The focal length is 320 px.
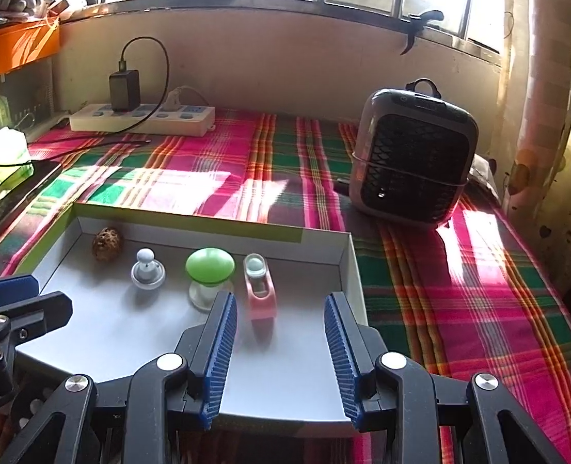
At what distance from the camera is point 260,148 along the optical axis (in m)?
0.436

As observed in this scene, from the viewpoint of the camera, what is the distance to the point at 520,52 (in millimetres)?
341

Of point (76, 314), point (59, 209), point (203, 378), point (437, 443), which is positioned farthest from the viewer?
point (59, 209)

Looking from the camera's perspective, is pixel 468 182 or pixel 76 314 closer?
pixel 76 314

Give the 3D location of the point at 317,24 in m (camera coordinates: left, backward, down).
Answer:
(-0.056, -0.457, -0.352)

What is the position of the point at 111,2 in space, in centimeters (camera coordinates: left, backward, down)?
(33.2, -42.3, -43.9)

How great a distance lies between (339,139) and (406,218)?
0.788ft

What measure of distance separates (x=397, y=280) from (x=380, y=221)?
82 mm

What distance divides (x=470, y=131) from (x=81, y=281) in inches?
14.17

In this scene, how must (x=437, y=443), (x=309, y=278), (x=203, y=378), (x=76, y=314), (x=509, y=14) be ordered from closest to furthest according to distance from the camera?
(x=437, y=443) → (x=203, y=378) → (x=76, y=314) → (x=309, y=278) → (x=509, y=14)

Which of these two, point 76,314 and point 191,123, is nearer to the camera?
point 76,314

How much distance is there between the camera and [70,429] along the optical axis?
0.160ft

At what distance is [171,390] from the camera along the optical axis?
0.072 metres

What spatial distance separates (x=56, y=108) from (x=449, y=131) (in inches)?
28.17

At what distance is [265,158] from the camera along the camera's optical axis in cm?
41.1

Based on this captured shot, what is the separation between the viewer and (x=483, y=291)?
0.851 feet

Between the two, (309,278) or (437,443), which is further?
(309,278)

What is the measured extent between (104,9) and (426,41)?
2.011 ft

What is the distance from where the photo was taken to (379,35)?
460 millimetres

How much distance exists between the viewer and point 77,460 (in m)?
0.042

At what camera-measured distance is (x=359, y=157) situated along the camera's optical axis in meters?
0.299

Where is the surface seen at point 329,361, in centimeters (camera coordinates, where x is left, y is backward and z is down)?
(-2.9, -19.5, 8.4)

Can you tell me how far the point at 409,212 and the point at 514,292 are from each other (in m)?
0.144
